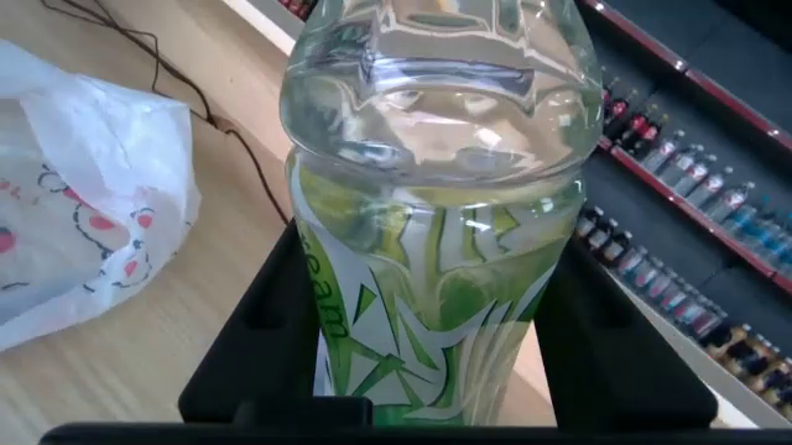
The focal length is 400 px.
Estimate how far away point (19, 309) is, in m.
0.217
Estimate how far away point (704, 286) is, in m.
1.900
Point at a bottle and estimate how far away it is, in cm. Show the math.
Pixel: (708, 189)
Edges: (691, 203), (732, 167)
Apparent size = sqrt((732 - 691)**2 + (203 - 167)**2) = 55 px
Actual size ~ 22.7 cm
Depth = focal length * actual size / apparent size = 400 * 22.7 / 55 = 165.1 cm
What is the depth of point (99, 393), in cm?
22.5
